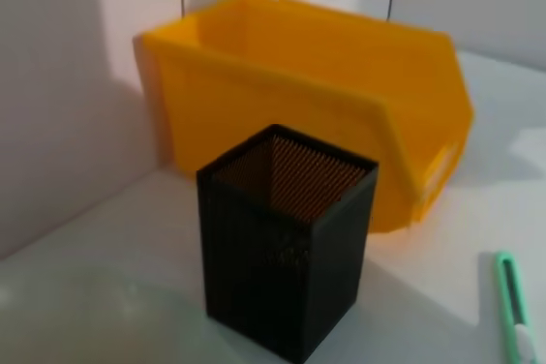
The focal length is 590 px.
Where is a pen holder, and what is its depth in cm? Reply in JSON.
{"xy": [284, 243], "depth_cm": 29.5}
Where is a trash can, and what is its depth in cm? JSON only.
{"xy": [319, 97], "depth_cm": 38.0}
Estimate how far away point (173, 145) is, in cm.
47.7
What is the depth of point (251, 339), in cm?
35.7
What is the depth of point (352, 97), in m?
0.368
